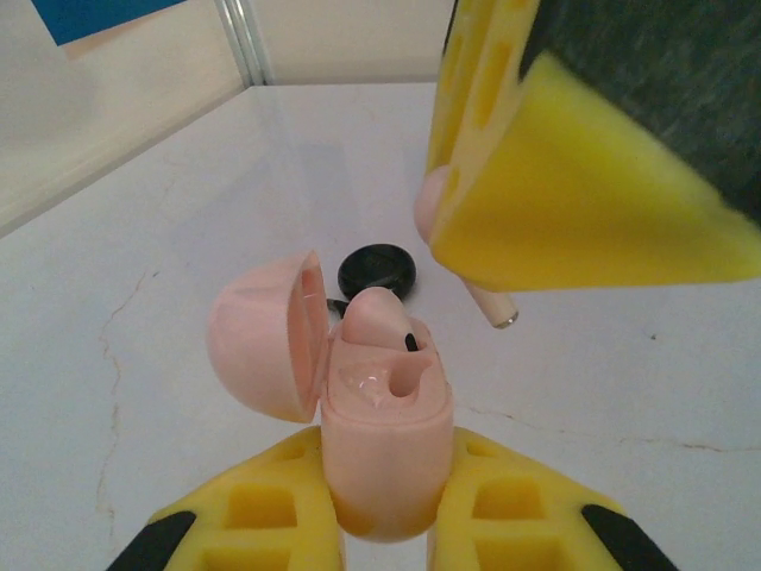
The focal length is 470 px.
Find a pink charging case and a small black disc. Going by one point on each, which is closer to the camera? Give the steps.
Pink charging case: at (387, 412), depth ~ 6.5 cm
Small black disc: at (378, 270), depth ~ 28.7 cm
Comparison: 6.5 < 28.7
Closer to the camera: pink charging case
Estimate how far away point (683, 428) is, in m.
0.20
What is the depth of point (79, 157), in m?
0.54
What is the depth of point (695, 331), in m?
0.24
